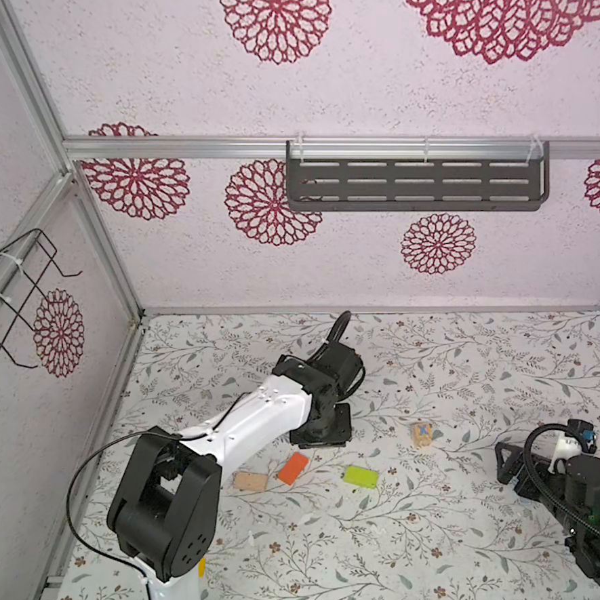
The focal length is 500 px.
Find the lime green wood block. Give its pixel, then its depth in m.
(359, 476), 0.961 m
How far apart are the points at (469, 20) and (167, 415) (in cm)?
90.6
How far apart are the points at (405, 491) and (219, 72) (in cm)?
80.9
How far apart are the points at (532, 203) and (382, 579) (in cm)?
73.4
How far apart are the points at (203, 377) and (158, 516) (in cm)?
64.3
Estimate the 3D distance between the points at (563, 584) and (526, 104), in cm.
83.7
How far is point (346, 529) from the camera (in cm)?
89.7
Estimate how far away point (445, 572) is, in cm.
84.9
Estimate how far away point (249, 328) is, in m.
1.212
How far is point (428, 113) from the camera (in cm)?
91.9
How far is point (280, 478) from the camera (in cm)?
95.4
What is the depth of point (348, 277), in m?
1.224
